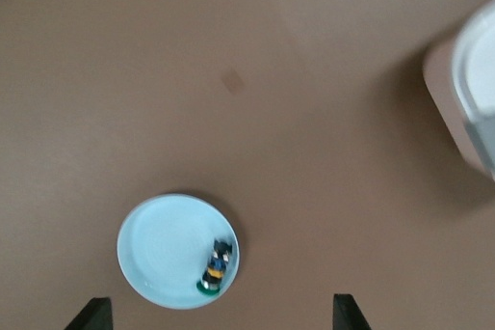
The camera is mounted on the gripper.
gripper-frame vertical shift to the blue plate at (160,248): 11 centimetres down
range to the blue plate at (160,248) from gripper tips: 44 centimetres
